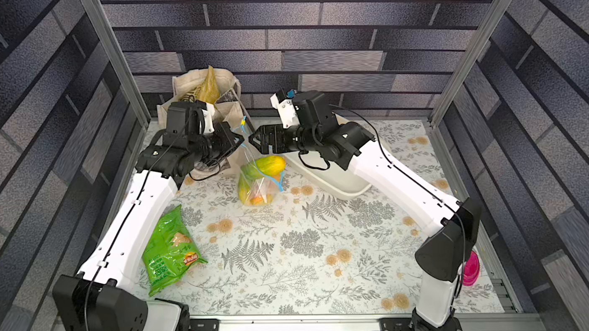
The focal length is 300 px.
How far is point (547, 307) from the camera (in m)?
0.76
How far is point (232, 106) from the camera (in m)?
0.86
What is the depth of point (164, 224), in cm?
88.6
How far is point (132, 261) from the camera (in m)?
0.44
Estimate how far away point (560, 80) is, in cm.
71.7
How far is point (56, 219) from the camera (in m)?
0.77
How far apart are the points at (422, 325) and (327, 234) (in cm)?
33.3
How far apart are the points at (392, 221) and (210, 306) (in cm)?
59.3
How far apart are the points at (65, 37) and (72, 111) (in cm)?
19.4
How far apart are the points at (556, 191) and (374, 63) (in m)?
0.63
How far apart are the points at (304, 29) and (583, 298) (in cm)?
97.9
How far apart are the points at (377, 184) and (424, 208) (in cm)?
8.6
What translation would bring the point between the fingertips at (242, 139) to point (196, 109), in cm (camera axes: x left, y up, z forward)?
6.8, 5.2, -18.2
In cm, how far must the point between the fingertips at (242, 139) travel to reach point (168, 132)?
22.8
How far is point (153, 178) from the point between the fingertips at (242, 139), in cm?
29.8
